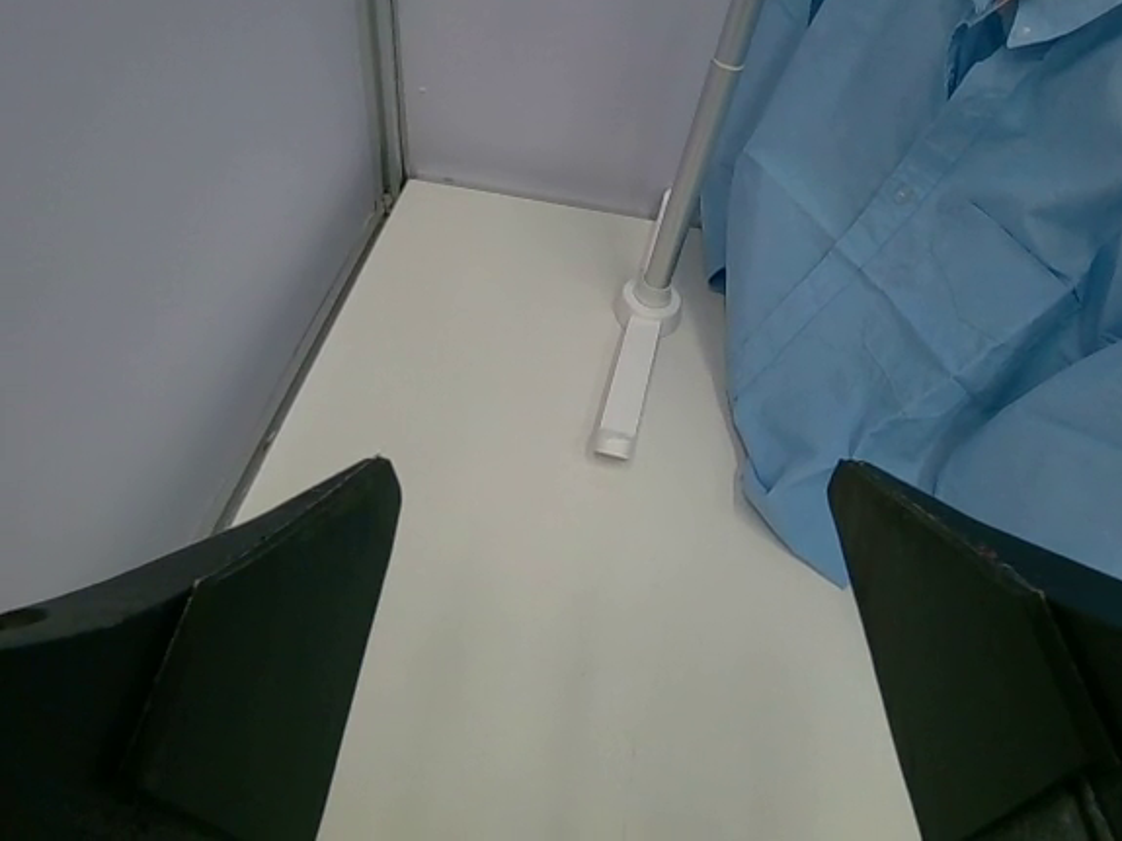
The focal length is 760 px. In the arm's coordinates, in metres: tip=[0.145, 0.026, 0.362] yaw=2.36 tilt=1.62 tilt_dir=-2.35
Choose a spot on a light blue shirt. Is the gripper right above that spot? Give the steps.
Light blue shirt: pixel (978, 237)
Where the gripper would land: below the image
Error right in the image ~ 0.257 m
Error up in the image ~ 0.325 m
Image right, in the arm's axes = (cos(yaw), sin(yaw)) = (cos(2.36), sin(2.36)) = (-0.710, 0.704)
Image up, in the arm's axes = (-sin(yaw), cos(yaw)) = (-0.704, -0.710)
Move = error right * image right + error up * image up = 0.257 * (-0.710, 0.704) + 0.325 * (-0.704, -0.710) = (-0.411, -0.050) m
New position = tip + move = (0.145, 0.026) + (-0.411, -0.050) = (-0.266, -0.024) m
Distance to move = sqrt((-0.411)**2 + (-0.050)**2) = 0.414 m
Lined up (within 0.02 m)? 0.414 >= 0.02, so no
